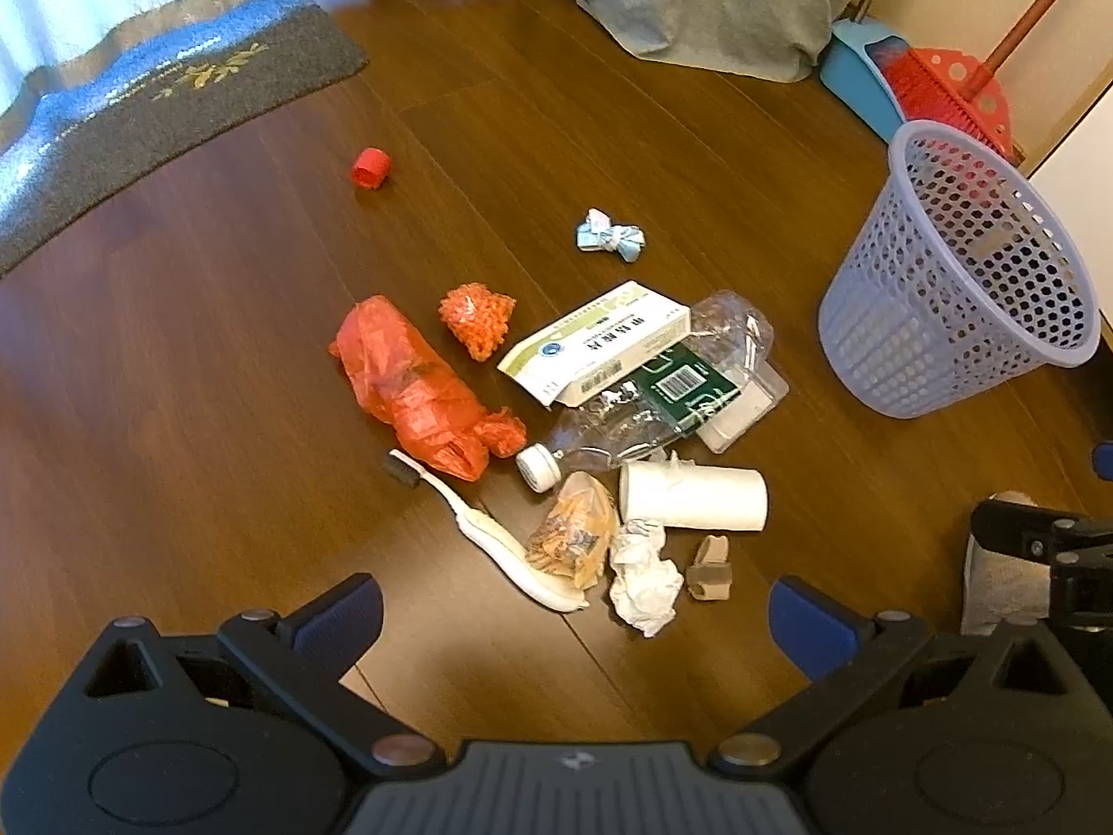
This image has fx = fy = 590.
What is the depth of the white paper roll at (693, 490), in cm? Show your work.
Actual span ≈ 4.7 cm
Edge pixels: (690, 527), (696, 465)
Apparent span = √((696 - 690)² + (527 - 465)²) = 62 px
Distance from the camera = focal length · actual span / apparent span = 590 · 4.7 / 62 = 44.7 cm
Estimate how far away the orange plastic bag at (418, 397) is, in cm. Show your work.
Actual span ≈ 5.7 cm
Edge pixels: (393, 426), (448, 366)
Apparent span = √((448 - 393)² + (426 - 366)²) = 81 px
Distance from the camera = focal length · actual span / apparent span = 590 · 5.7 / 81 = 41.5 cm
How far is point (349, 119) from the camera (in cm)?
54.8
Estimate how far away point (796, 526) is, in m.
0.472
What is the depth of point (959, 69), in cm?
60.8
